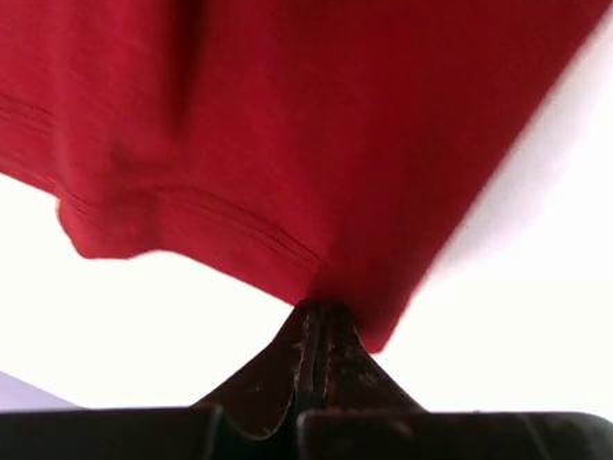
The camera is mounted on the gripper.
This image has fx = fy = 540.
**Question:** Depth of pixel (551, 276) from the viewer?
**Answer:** 12.5 cm, roughly.

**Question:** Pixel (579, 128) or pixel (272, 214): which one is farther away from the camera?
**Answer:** That would be pixel (272, 214).

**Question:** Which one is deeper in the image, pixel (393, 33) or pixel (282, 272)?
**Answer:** That's pixel (282, 272).

